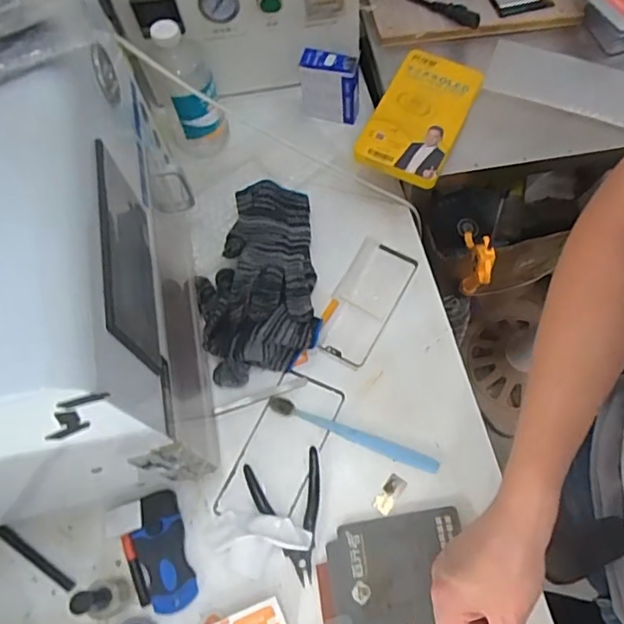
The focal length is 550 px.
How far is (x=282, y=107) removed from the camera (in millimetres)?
764

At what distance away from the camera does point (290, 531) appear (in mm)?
543

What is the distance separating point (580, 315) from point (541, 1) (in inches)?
22.18

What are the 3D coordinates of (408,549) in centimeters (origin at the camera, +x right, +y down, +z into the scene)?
(9.7, 22.5, 53.4)

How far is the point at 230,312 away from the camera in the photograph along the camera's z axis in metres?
0.614

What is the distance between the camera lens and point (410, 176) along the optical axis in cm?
62.7

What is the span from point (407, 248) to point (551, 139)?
0.227 m

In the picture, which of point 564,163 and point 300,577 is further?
point 564,163

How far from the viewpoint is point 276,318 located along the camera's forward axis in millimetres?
606

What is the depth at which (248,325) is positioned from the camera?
1.958ft

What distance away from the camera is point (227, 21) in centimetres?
66.1

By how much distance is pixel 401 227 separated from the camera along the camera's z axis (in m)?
0.677

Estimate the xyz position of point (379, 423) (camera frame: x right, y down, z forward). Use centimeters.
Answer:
(7.7, 11.6, 59.1)

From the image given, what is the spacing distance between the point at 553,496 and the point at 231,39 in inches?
24.29

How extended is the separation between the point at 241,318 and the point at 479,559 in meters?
0.333

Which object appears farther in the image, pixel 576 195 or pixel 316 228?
pixel 576 195

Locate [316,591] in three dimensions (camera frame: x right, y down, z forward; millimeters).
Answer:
(10, 257, 531)

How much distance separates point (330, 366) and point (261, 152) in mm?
295

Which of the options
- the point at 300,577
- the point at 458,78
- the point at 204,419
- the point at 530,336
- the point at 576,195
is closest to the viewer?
the point at 300,577

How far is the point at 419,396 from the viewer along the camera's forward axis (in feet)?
1.967

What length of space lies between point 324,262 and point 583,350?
13.80 inches

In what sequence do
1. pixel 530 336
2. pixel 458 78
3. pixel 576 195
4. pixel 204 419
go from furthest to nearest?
pixel 530 336, pixel 576 195, pixel 458 78, pixel 204 419

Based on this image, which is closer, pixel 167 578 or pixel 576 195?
pixel 167 578
